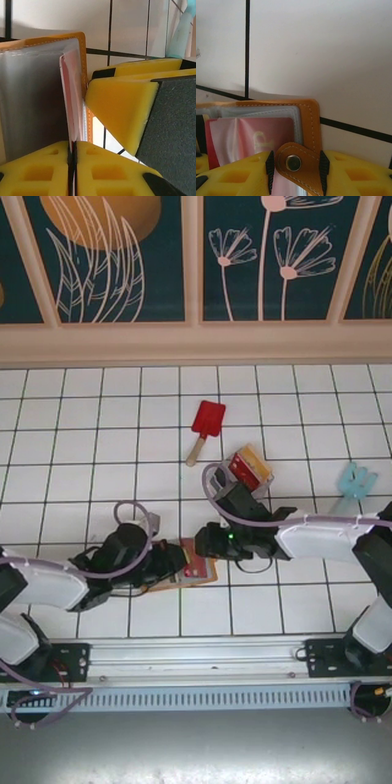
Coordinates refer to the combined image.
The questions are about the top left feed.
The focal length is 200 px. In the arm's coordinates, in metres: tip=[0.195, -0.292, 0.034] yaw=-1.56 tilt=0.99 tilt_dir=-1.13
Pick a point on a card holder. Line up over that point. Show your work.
Card holder: pixel (10, 46)
Where the gripper would land: (38, 138)
Offset right in the image: about -0.016 m
Offset up in the image: about 0.048 m
Image right, in the arm's axes = (cos(yaw), sin(yaw)) = (cos(-1.56), sin(-1.56)) = (0.011, -1.000)
Image up, in the arm's axes = (-sin(yaw), cos(yaw)) = (1.000, 0.011)
Move = offset right * image right + offset up * image up = -0.016 * (0.011, -1.000) + 0.048 * (1.000, 0.011) = (0.048, 0.017) m
Target = tip + move = (0.195, -0.292) + (0.048, 0.017) = (0.243, -0.275) m
Distance to move = sqrt(0.048^2 + 0.017^2) = 0.051 m
Lined up before moving (within 0.02 m)? 0.051 >= 0.02, so no
